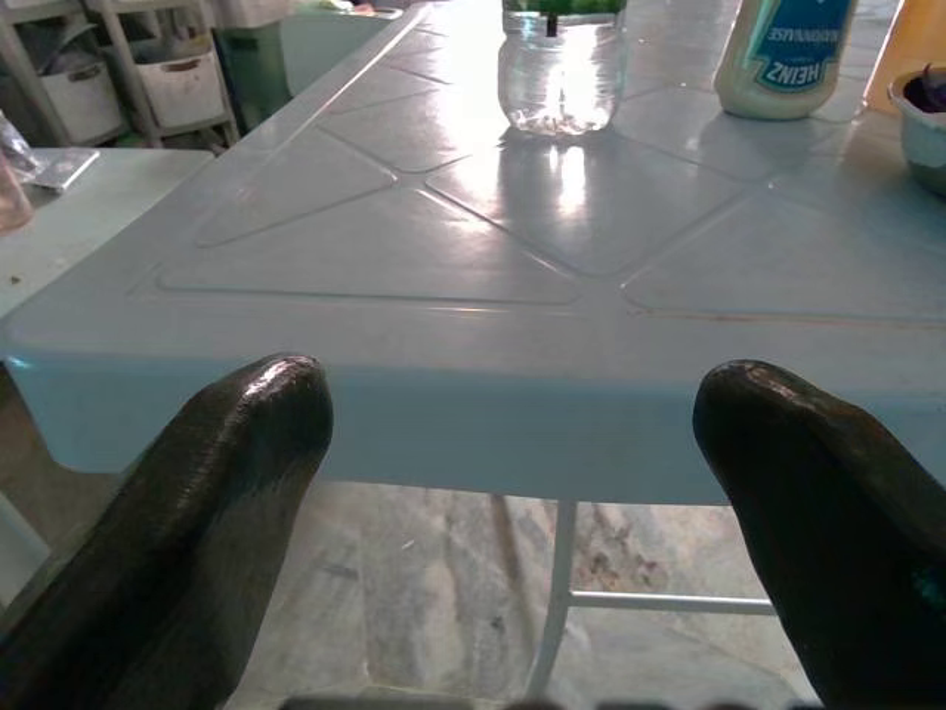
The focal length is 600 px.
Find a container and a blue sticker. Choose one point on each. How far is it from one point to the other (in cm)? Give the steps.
Container: at (776, 73), depth ≈ 31.0 cm
Blue sticker: at (803, 36), depth ≈ 30.1 cm
Offset across the image ≈ 1.7 cm
Depth offset = 31.0 − 30.1 = 0.9 cm
Distance = √(offset across the image² + depth offset²) = √(1.7² + 0.9²) = 1.9 cm
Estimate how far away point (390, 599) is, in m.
0.923
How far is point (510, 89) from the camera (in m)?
0.302
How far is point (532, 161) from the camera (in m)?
0.274
